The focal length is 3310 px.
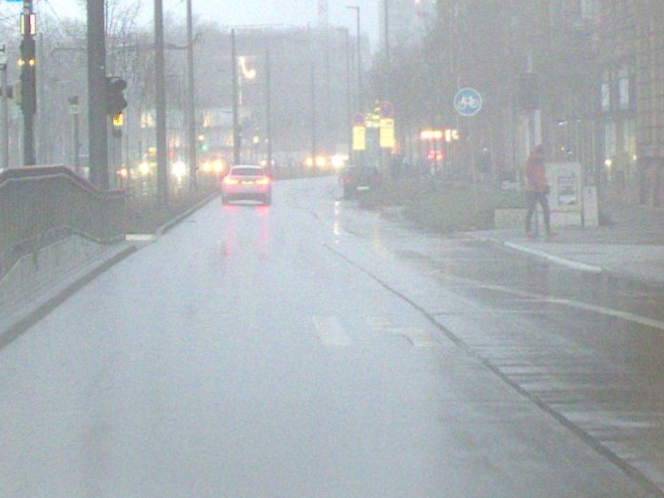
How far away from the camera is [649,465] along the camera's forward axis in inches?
1744

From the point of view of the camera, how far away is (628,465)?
44.3 meters

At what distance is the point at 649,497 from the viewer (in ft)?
151

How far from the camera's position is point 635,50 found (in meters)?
46.0

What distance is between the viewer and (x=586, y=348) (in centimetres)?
4448

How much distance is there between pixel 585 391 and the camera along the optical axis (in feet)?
152

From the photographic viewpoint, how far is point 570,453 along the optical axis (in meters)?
46.0

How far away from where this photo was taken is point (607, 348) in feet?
146

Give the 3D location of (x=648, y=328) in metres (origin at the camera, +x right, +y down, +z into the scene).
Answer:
(4.38, 1.08, 45.97)

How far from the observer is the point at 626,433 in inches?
1810
